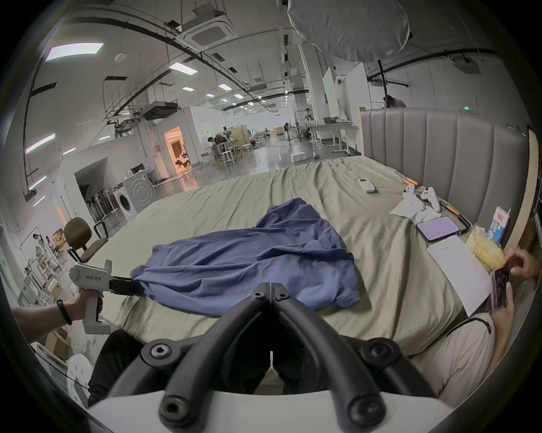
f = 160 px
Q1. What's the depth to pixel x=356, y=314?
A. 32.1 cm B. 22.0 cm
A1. B.

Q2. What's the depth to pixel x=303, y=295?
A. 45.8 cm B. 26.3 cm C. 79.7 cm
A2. B.

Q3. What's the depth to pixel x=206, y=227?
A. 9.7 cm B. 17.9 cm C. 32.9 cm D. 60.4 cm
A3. D.

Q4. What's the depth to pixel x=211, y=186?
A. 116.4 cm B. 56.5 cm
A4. A.

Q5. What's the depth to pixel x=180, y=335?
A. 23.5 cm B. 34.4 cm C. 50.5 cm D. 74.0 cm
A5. A.

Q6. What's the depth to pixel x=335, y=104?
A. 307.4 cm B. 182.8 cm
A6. A.

